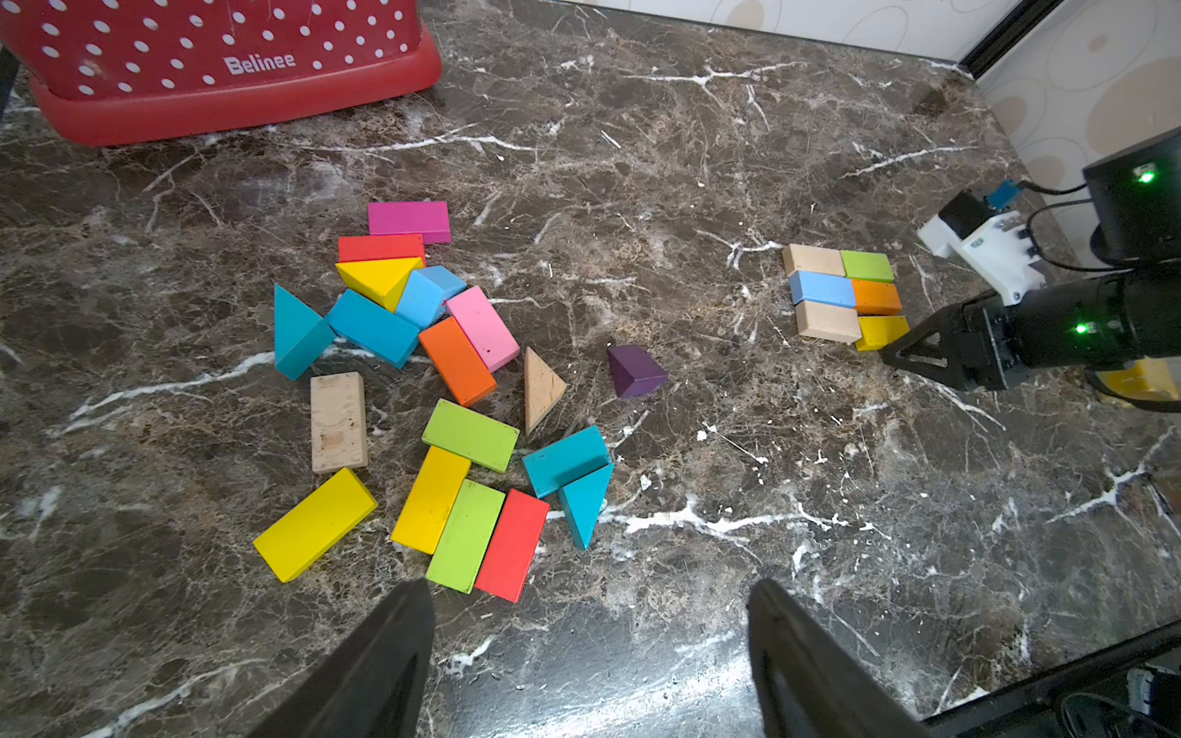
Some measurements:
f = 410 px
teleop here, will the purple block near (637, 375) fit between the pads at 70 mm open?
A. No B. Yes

B.

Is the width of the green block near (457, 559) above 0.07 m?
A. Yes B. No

B.

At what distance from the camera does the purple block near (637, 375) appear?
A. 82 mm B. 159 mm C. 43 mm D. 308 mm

D.

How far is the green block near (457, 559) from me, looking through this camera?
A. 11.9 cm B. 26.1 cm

B.

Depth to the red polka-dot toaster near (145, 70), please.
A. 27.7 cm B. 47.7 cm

A.

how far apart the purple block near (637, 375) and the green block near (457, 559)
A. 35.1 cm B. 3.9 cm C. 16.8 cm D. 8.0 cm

C.

